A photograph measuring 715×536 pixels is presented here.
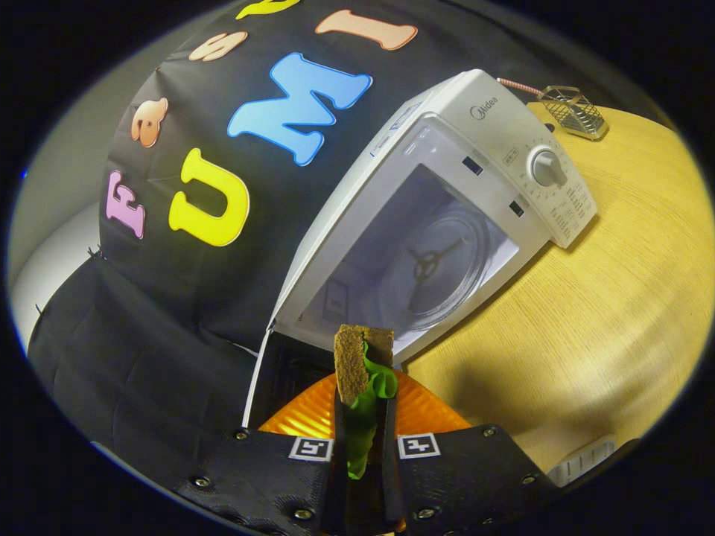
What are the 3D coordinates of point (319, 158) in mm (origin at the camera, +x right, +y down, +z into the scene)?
(-104, -336, 589)

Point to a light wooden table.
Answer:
[611,298]

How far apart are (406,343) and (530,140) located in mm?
344

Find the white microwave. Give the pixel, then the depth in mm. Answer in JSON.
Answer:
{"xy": [478, 156], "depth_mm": 167}

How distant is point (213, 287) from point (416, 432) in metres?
0.94

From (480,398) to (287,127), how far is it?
76.6 centimetres

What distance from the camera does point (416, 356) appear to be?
1.248 ft

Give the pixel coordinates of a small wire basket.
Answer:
(574,112)

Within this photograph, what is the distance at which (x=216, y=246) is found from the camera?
733 mm

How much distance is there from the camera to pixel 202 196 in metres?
0.64

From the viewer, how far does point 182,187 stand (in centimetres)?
61.7

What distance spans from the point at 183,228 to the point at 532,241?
0.95 metres

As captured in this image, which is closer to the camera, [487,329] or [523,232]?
[523,232]

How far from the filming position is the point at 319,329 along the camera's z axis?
0.31 metres

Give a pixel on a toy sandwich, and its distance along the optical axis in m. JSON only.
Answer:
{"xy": [358, 365], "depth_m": 0.115}

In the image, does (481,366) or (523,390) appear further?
(481,366)

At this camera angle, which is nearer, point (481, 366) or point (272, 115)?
point (481, 366)

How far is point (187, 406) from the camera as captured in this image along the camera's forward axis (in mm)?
582

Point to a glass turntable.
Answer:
[433,268]

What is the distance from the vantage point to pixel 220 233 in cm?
71.0

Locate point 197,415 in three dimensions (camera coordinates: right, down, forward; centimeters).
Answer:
(-59.8, 60.7, 58.3)

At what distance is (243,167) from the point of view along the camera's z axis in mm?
594
